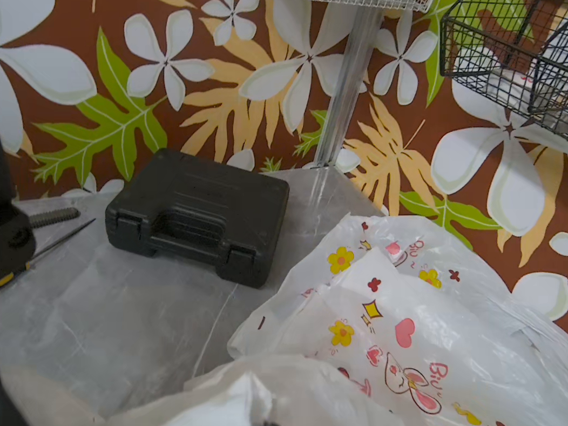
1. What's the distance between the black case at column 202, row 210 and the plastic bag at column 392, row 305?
Straight line: 27.1 centimetres.
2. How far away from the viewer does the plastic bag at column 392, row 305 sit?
That's 41.3 centimetres.
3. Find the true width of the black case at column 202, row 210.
About 22.6 centimetres, judging by the image.
